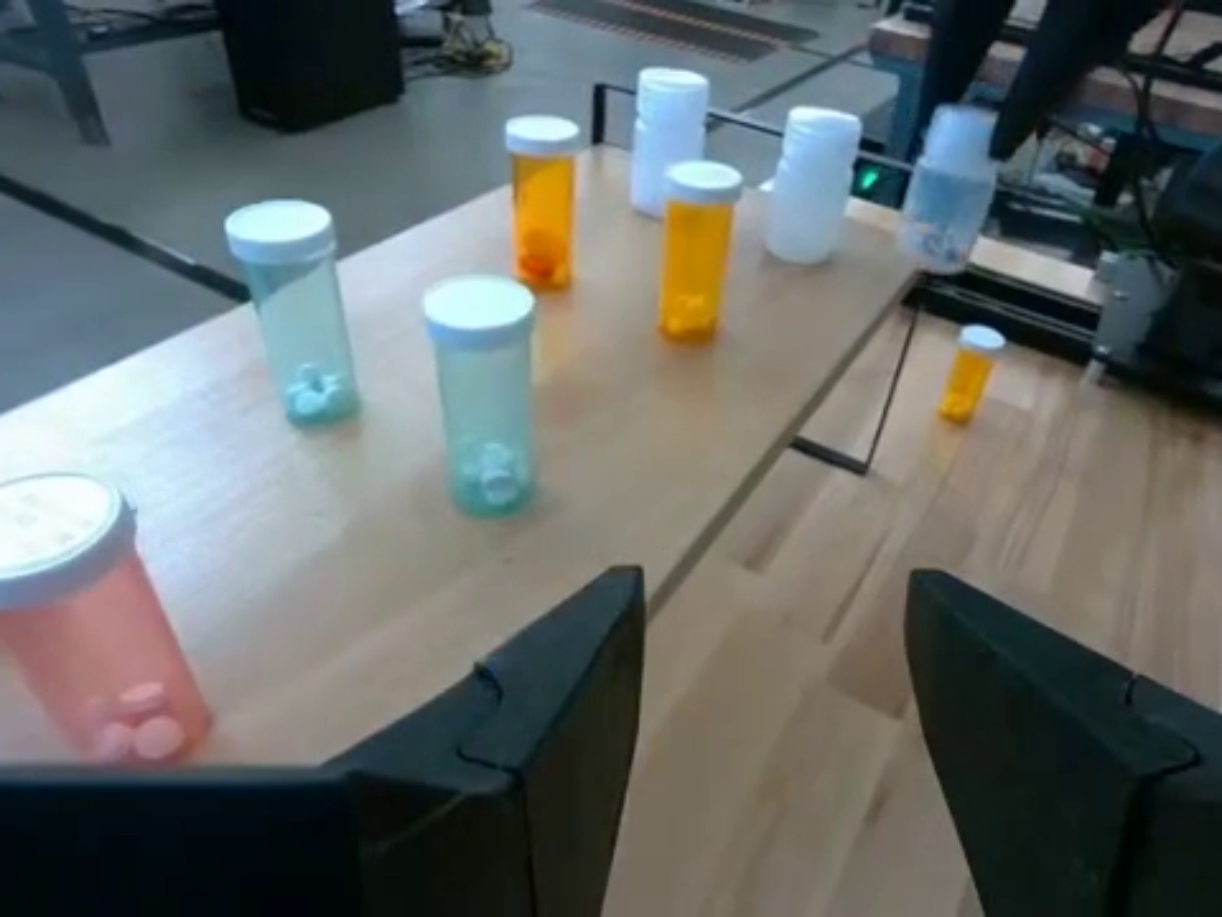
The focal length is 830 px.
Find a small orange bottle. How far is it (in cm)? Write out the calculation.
Position in the image: (978, 340)
Edge pixels: (959, 421), (985, 328)
Span in the image = sqrt((985 - 959)^2 + (421 - 328)^2) = 97 px
Actual span: about 6.3 cm
Distance = focal length * actual span / span in the image = 830 * 6.3 / 97 = 53.9 cm
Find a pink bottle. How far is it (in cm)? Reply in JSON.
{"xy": [29, 548], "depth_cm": 12.6}
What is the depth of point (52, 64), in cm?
266.5
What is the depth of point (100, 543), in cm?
13.0
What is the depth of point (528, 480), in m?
0.232
